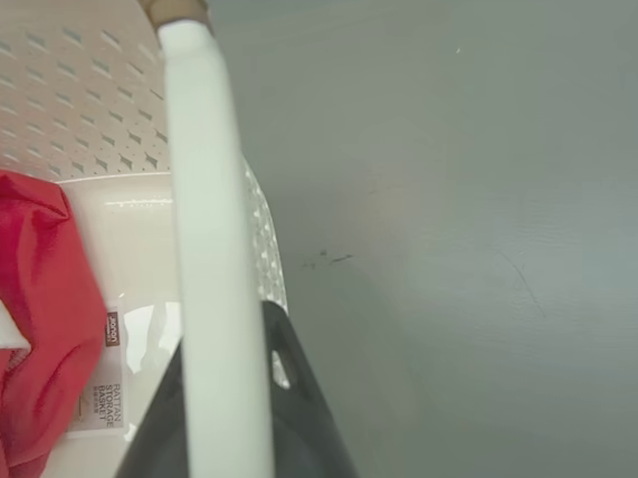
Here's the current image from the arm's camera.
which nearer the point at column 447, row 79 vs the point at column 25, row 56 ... The point at column 25, row 56.
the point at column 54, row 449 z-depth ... 22.1 cm.
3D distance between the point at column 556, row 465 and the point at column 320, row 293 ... 10.2 cm.
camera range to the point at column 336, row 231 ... 22.1 cm.
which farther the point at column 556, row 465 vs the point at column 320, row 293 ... The point at column 320, row 293.
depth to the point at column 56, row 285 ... 20.7 cm.
